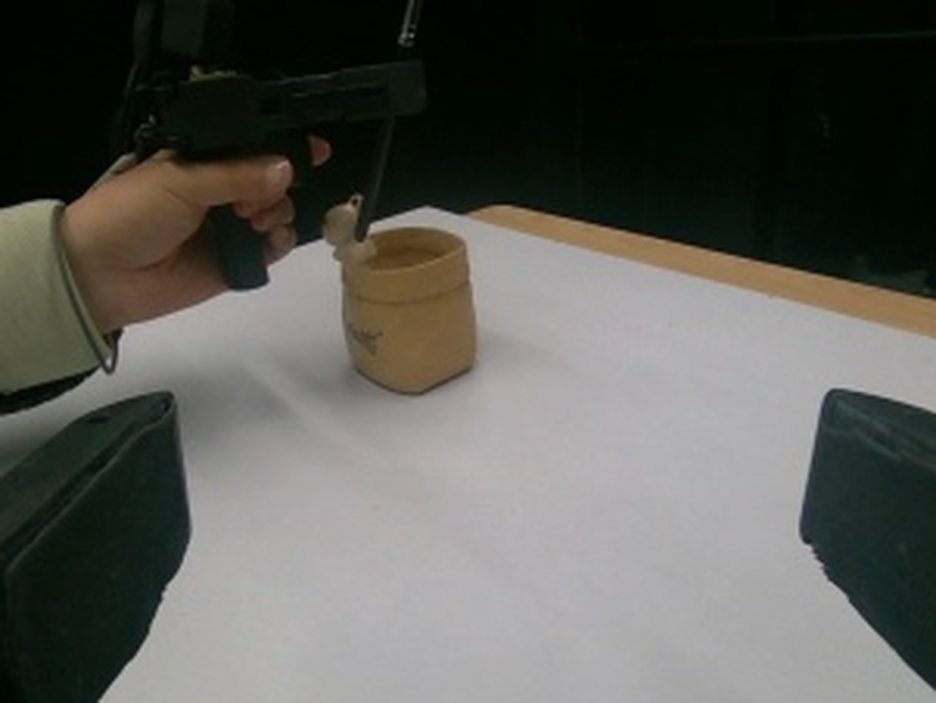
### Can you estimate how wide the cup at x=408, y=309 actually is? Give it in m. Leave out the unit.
0.074

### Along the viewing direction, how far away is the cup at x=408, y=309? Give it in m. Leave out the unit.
0.371

